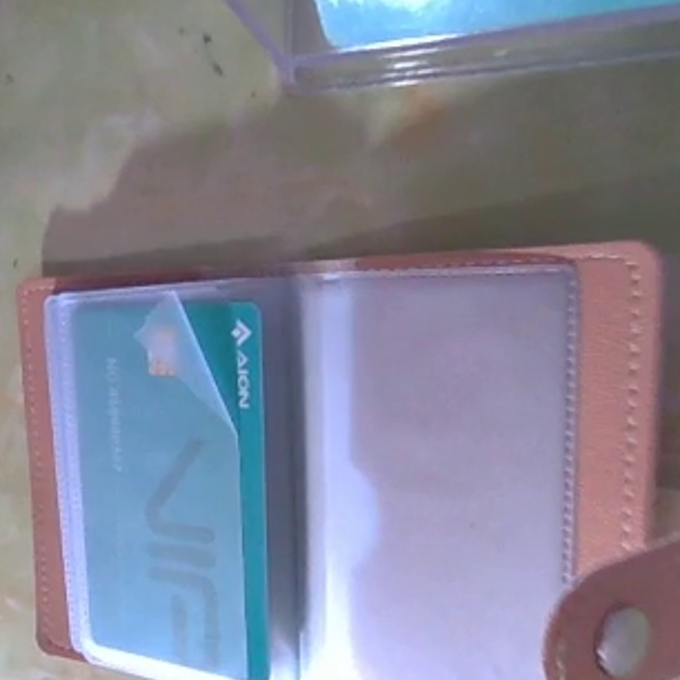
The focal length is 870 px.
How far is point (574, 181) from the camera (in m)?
0.157
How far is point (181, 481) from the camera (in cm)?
19.9
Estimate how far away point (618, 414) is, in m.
0.141
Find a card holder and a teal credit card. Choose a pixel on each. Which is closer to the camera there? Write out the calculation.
Card holder: at (476, 596), depth ≈ 16.3 cm
Teal credit card: at (170, 374), depth ≈ 19.5 cm
Compare the depths: 16.3 < 19.5
Answer: card holder
